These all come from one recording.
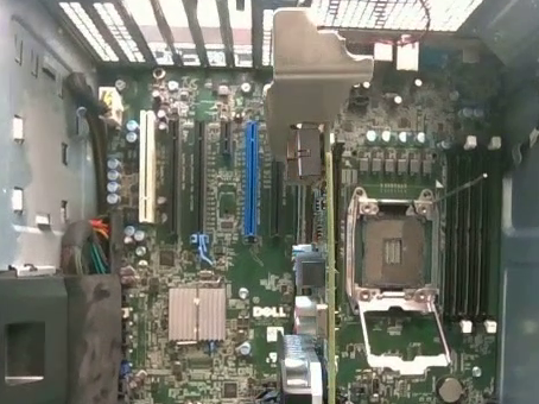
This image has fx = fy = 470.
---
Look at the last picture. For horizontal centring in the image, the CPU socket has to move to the left.
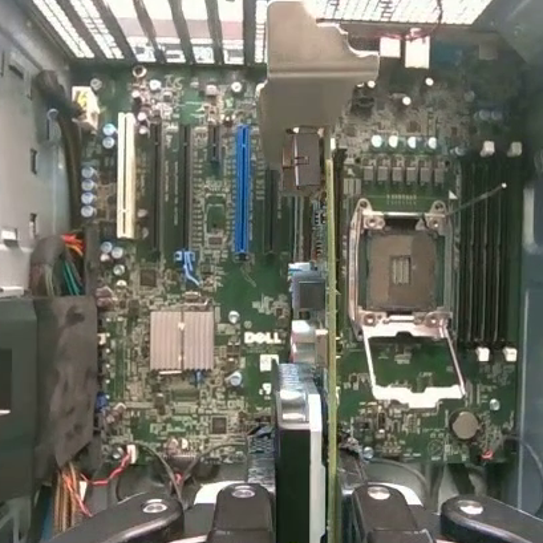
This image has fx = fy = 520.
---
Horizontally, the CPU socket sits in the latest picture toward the right.
